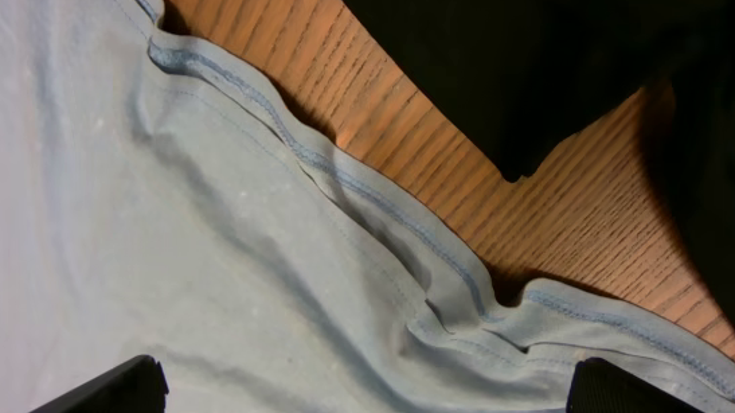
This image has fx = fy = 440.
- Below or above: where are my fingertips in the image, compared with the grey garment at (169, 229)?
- In the image, the fingertips are below the grey garment at (169, 229).
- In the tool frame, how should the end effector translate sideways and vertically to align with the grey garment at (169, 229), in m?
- It's 0.110 m to the left and 0.033 m down.
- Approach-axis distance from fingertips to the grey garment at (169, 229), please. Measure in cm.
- 14.3 cm forward.
